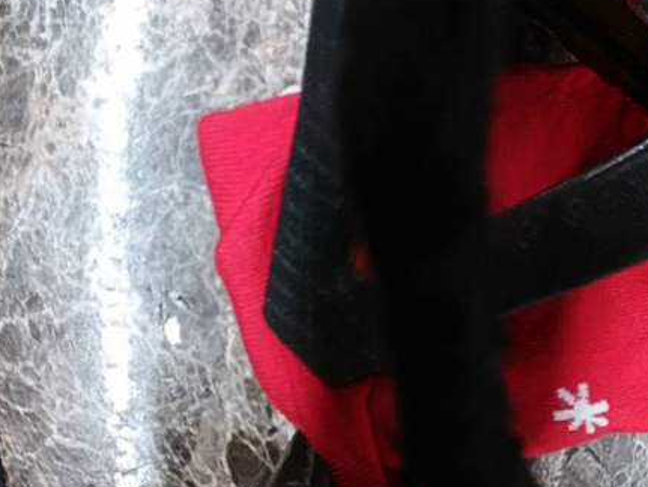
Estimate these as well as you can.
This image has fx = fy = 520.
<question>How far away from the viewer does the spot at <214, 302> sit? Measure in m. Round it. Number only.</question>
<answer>0.09</answer>
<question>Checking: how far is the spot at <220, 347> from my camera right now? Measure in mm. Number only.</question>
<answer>94</answer>
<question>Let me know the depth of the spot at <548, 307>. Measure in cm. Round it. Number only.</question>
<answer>9</answer>
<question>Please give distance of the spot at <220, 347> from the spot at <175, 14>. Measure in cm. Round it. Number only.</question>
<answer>6</answer>
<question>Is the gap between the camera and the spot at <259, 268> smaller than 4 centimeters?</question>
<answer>no</answer>
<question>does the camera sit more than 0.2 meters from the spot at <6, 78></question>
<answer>no</answer>
